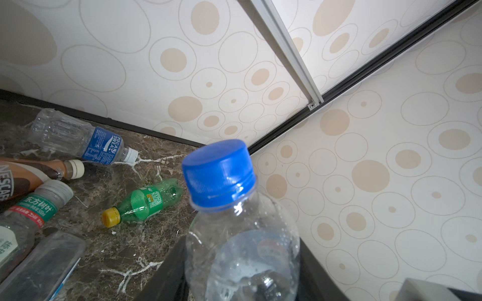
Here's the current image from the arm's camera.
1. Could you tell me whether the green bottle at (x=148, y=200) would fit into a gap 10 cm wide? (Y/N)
Y
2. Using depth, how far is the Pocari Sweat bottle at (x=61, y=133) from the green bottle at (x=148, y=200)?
about 18.0 cm
